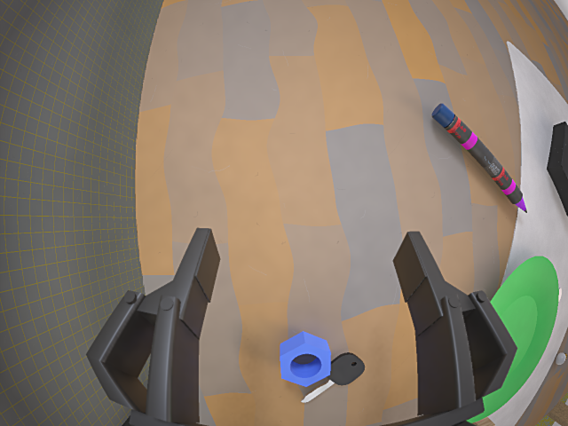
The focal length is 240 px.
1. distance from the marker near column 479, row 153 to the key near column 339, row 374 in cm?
19.8 cm
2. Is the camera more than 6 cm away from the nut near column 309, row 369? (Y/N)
Y
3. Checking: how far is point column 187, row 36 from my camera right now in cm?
15.3 cm
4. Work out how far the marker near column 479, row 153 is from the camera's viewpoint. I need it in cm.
13.7 cm
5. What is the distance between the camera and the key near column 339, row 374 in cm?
14.3 cm
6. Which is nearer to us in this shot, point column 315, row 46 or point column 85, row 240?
point column 315, row 46
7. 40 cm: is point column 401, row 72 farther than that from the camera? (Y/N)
N
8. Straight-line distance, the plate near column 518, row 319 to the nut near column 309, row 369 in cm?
22.4 cm
